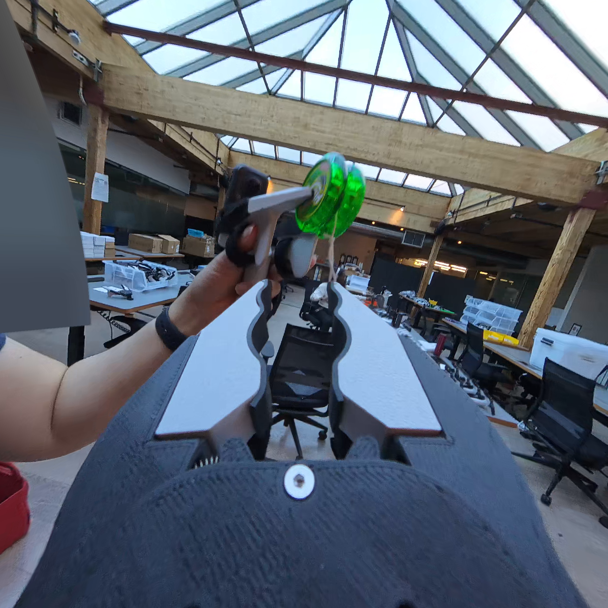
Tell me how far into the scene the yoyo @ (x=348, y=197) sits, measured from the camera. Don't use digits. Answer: seventeen centimetres
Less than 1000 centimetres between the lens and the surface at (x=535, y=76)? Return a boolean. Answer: true
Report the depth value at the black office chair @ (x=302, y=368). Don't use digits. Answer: one hundred sixty-eight centimetres
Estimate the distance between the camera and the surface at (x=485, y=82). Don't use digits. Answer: four hundred sixty centimetres
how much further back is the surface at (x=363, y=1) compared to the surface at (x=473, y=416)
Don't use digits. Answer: four hundred sixty centimetres
